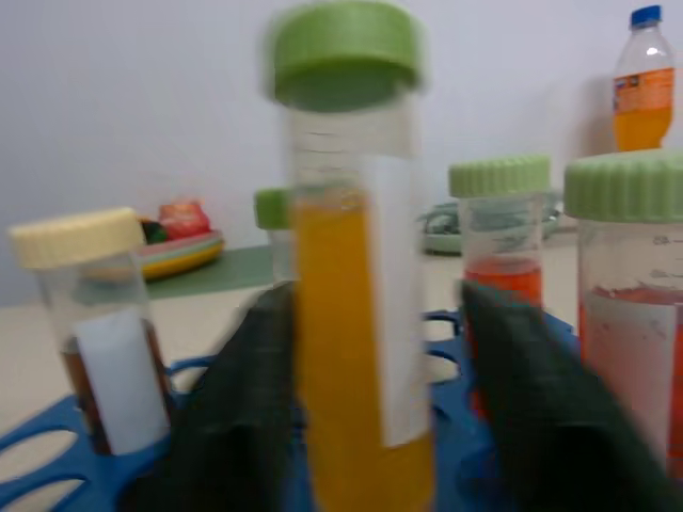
Q: Looking at this photo, is the spot at (123, 241) or the spot at (369, 286) farther from where the picture was taken?
A: spot at (123, 241)
Q: Quick one: depth of the spot at (154, 227) in mm?
A: 574
Q: Checking: how far is the spot at (338, 340) from my camera right now in mm?
A: 97
Q: Along the viewing direction, how far away is the spot at (648, 348) in mm?
A: 91
Q: which is deeper the spot at (456, 422) or the spot at (617, 265)
A: spot at (456, 422)
